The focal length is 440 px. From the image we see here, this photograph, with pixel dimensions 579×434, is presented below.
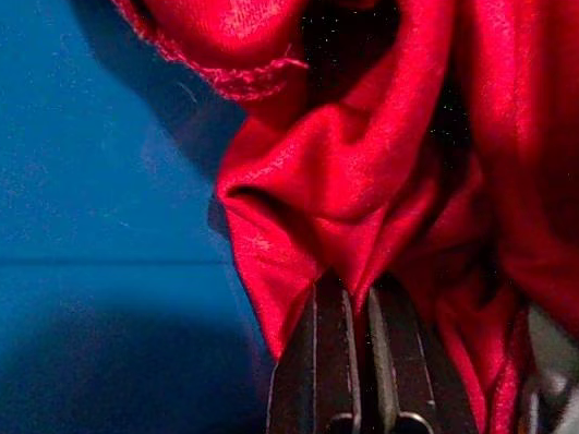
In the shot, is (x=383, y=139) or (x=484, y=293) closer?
(x=383, y=139)

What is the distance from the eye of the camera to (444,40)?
63 millimetres

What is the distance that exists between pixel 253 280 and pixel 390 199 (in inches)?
1.51

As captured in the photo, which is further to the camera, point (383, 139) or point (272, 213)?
point (272, 213)

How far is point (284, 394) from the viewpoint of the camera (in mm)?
68

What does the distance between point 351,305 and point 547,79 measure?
0.161 ft

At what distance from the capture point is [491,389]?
8.4cm

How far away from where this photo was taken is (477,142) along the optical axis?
7.4 centimetres

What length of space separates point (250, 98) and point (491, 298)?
0.06 m

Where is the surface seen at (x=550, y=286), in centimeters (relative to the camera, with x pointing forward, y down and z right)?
(7.4, 1.2, 4.5)

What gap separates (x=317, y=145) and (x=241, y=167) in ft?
0.06

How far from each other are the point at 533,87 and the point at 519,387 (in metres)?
0.06

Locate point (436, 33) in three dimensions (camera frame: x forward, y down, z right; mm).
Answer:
(62, -26, 21)

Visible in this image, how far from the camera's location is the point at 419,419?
0.208 ft

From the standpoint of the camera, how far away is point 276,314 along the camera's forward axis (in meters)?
0.10

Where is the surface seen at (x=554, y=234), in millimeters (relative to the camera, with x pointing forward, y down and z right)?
(72, 3, 44)

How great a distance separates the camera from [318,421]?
0.06m

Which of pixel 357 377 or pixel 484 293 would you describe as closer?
pixel 357 377

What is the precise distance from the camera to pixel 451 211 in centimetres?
9.1

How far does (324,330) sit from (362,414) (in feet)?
0.05

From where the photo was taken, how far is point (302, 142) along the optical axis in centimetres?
8.0
